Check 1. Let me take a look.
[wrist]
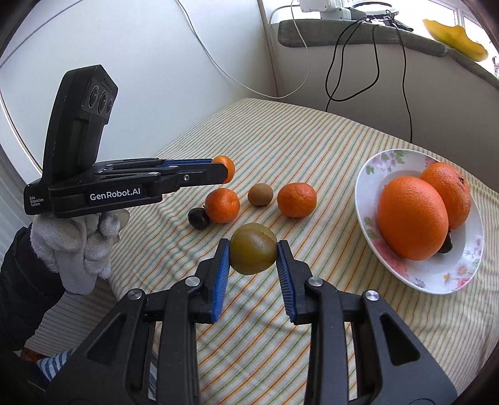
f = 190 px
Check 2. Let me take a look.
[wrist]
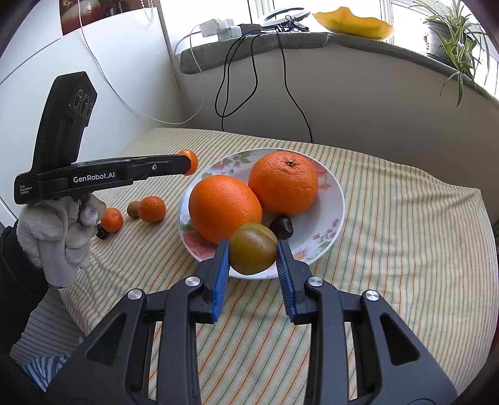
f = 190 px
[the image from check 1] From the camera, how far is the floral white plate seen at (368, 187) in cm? 16.6 centimeters
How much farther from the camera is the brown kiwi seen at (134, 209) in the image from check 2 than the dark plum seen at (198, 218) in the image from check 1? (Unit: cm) 4.2 centimeters
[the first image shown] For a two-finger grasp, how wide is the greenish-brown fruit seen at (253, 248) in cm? 2.8 centimeters
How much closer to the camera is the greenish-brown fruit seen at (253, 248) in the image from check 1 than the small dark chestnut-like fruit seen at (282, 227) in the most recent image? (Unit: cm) 7.4 centimeters
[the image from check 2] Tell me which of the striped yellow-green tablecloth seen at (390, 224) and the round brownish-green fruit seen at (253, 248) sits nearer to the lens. the round brownish-green fruit
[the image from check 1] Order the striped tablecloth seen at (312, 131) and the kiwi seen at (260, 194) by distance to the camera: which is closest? the kiwi
